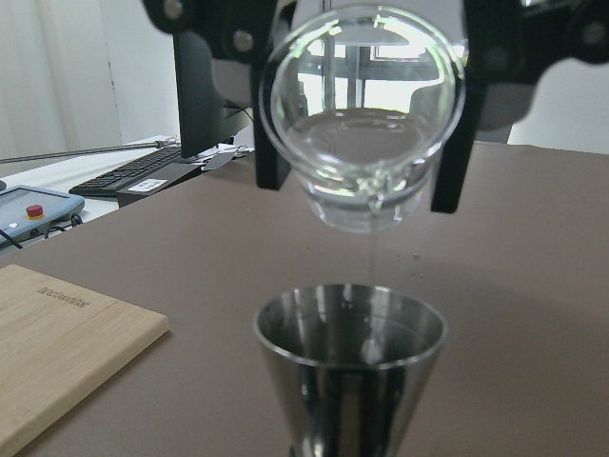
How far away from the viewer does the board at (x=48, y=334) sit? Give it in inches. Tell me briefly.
About 15.8 inches.
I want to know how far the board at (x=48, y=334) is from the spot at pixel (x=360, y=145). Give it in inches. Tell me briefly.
Around 15.6 inches, point to point.
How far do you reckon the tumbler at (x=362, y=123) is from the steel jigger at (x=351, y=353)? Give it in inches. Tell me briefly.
Estimated: 2.5 inches.
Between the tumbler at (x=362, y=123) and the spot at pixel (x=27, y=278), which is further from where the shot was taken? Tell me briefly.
Farther: the spot at pixel (x=27, y=278)
